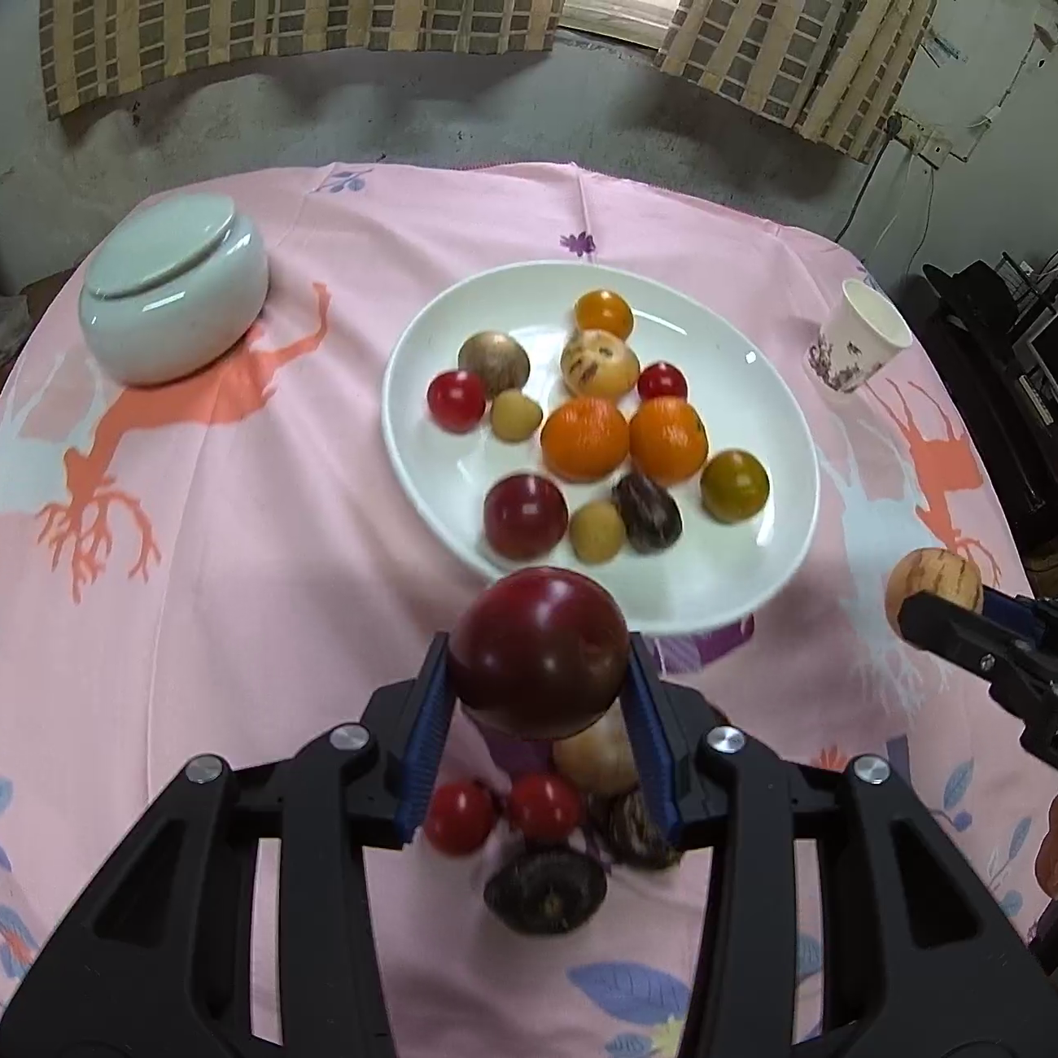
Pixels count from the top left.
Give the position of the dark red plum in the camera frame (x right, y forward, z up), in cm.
(0.1, 9.5, -2.6)

